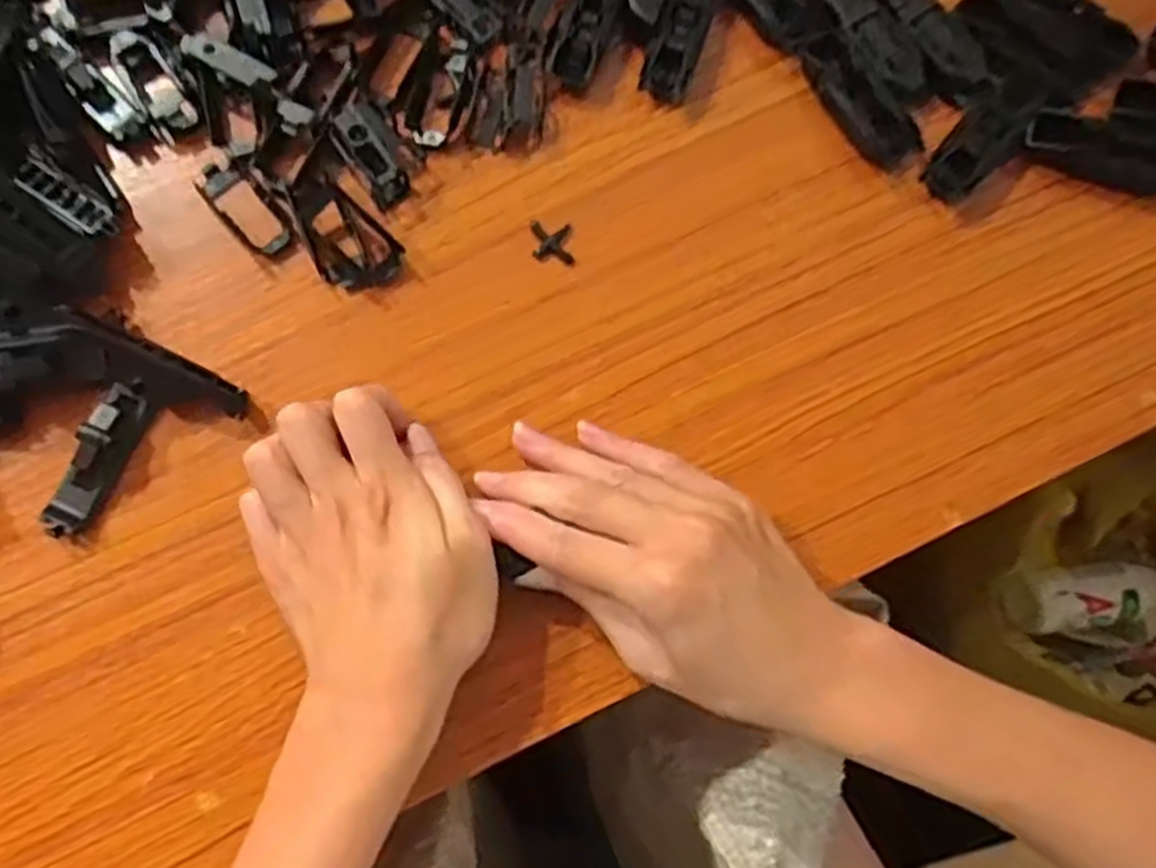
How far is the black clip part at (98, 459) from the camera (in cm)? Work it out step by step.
Endpoints: (139, 382), (52, 536)
True size ≈ 7.0 cm
Apparent size = √((139 − 52)² + (536 − 382)²) = 177 px
Focal length ≈ 920 px
Depth = focal length × true size / apparent size = 920 × 7.0 / 177 = 36.4 cm
